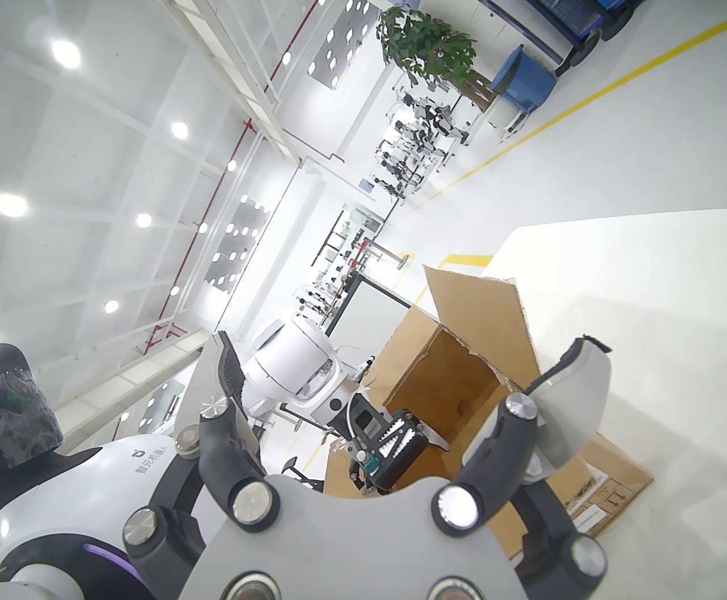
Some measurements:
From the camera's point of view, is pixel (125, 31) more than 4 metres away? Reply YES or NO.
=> NO
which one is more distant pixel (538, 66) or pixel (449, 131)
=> pixel (449, 131)
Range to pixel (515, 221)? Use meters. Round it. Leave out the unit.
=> 2.1
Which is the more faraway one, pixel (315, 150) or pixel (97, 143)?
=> pixel (315, 150)
